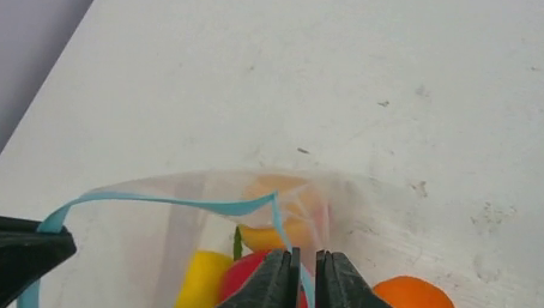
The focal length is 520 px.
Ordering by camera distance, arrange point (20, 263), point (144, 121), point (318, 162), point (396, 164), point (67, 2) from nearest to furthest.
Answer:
point (20, 263)
point (396, 164)
point (318, 162)
point (144, 121)
point (67, 2)

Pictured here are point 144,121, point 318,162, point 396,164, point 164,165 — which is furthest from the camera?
point 144,121

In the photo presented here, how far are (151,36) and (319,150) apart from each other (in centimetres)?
28.7

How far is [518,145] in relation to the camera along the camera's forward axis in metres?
0.440

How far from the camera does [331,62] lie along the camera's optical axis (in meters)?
0.552

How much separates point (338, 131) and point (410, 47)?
0.367 ft

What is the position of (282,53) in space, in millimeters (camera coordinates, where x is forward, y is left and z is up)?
(582, -13, 110)

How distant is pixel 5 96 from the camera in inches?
28.09

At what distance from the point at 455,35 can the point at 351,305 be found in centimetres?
46.8

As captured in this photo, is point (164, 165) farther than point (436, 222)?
Yes

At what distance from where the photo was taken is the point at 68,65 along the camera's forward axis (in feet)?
2.340

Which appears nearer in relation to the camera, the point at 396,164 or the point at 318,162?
the point at 396,164

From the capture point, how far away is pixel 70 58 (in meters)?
0.717

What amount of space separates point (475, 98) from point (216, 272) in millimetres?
283

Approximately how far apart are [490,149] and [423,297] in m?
0.152

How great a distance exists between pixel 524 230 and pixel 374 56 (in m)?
0.228

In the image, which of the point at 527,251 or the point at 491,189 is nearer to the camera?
the point at 527,251

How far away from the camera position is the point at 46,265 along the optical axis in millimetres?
274

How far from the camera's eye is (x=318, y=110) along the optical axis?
1.755 ft

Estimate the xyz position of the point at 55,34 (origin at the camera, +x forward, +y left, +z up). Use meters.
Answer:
(0.748, 0.293, 0.162)

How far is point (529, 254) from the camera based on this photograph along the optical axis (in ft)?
1.318

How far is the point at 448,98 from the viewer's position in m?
0.483

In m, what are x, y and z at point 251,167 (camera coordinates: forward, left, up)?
(0.541, 0.020, -0.014)
